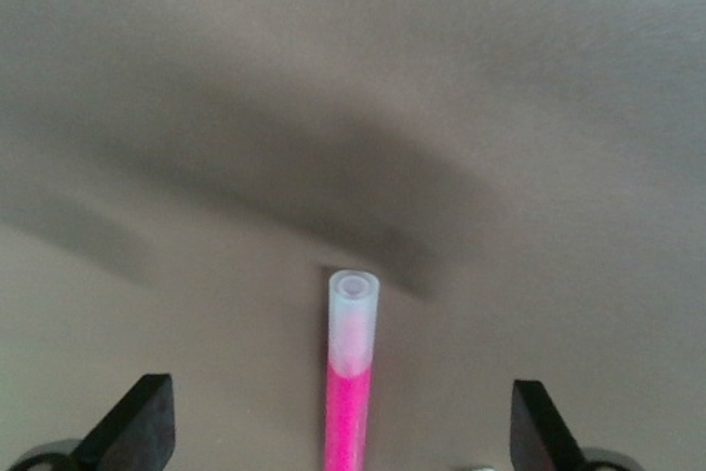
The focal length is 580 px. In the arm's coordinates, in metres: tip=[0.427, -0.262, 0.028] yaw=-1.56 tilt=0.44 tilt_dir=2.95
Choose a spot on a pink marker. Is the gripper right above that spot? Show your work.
Pink marker: at (353, 291)
Going straight down, the gripper lands at: (354, 346)
Gap right in the picture ≈ 0.000 m
Gap up in the picture ≈ 0.020 m
Picture right, in the arm's axes = (cos(yaw), sin(yaw)) = (cos(-1.56), sin(-1.56)) = (0.011, -1.000)
Picture up, in the arm's axes = (-sin(yaw), cos(yaw)) = (1.000, 0.011)
Move = gap right × picture right + gap up × picture up = 0.000 × (0.011, -1.000) + 0.020 × (1.000, 0.011) = (0.020, 0.000) m
New position = tip + move = (0.427, -0.262) + (0.020, 0.000) = (0.447, -0.262) m
Distance to move = √(0.020² + 0.000²) = 0.02000 m
Lined up (within 0.02 m)? 0.02000 ≥ 0.02, so no
